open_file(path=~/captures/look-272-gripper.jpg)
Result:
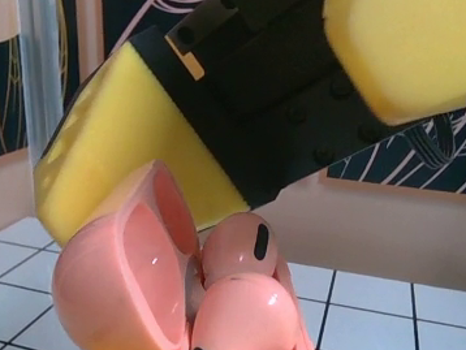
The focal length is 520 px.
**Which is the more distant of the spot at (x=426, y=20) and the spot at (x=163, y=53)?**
The spot at (x=163, y=53)

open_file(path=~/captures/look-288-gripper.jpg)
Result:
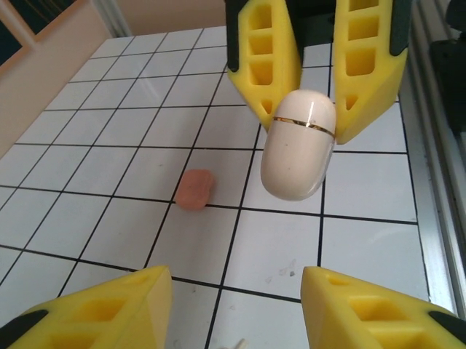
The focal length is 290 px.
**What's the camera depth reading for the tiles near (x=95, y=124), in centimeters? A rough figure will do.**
56 cm

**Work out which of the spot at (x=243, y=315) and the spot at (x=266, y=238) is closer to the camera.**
The spot at (x=243, y=315)

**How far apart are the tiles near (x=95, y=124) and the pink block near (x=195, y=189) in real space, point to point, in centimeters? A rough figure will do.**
31 cm

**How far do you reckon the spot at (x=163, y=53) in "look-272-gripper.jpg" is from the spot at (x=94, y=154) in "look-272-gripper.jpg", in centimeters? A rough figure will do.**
4 cm

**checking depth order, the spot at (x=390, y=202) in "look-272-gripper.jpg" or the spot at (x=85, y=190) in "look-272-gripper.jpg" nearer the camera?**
The spot at (x=85, y=190) in "look-272-gripper.jpg"

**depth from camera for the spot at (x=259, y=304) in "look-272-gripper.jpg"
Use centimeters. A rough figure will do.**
7 cm

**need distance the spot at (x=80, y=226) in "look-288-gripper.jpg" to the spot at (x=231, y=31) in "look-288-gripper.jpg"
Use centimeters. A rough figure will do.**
38 cm

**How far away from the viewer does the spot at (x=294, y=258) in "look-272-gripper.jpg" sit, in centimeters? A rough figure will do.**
78 cm

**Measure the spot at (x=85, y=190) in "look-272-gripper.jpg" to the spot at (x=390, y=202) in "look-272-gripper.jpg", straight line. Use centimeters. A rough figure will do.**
67 cm

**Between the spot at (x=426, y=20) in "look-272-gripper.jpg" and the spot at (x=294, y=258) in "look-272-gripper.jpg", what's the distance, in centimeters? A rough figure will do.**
74 cm

